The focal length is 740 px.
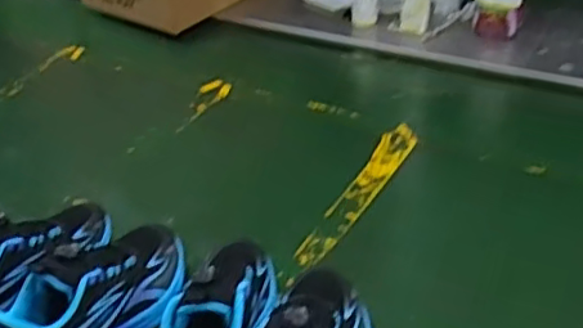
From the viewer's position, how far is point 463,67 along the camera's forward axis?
3.757ft

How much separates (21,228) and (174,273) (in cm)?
15.9

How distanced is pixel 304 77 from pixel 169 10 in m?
0.249

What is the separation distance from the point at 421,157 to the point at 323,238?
1.374 feet

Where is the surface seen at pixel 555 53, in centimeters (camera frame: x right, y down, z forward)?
(38.5, -16.2, 110.1)

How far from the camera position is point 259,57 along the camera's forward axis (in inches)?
48.45

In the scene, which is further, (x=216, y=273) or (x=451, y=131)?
(x=451, y=131)

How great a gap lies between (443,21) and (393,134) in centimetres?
34.0

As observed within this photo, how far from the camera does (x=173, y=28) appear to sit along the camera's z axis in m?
1.228

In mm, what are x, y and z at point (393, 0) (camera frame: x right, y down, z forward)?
(166, -267, 1215)

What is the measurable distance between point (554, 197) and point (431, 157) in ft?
1.023

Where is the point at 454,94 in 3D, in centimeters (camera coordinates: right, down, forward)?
(25.3, -10.8, 115.9)

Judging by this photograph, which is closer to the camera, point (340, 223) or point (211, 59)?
point (340, 223)

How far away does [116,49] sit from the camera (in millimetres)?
1335

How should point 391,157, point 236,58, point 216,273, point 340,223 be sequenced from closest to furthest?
point 216,273 < point 340,223 < point 391,157 < point 236,58

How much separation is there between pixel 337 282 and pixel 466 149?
555mm

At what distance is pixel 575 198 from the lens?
87.2 centimetres

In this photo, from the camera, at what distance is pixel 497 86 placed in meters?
1.134

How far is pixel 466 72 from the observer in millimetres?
1149

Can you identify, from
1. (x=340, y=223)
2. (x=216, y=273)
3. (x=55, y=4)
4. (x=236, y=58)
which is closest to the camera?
(x=216, y=273)

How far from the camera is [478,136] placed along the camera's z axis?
1.157 metres

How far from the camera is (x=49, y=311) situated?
664mm

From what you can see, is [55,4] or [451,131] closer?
[451,131]
